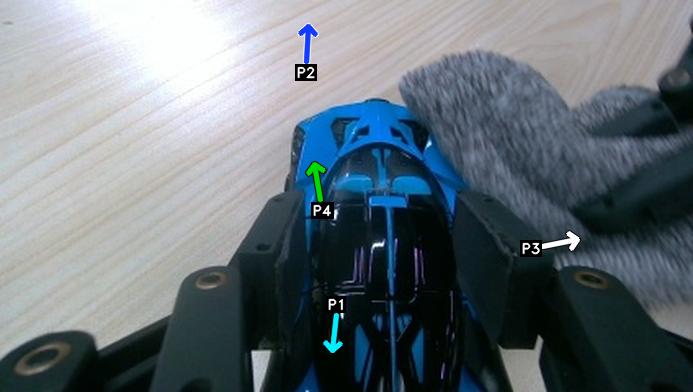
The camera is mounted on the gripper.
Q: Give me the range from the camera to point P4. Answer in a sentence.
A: It's roughly 11.3 cm from the lens.
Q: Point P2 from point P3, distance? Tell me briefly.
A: ~17.2 cm
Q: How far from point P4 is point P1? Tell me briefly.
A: 5.7 cm
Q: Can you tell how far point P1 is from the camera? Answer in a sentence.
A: It's about 7.9 cm away.
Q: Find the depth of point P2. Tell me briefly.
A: Roughly 20.3 cm from the viewpoint.
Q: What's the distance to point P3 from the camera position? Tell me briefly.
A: 11.7 cm from the camera.
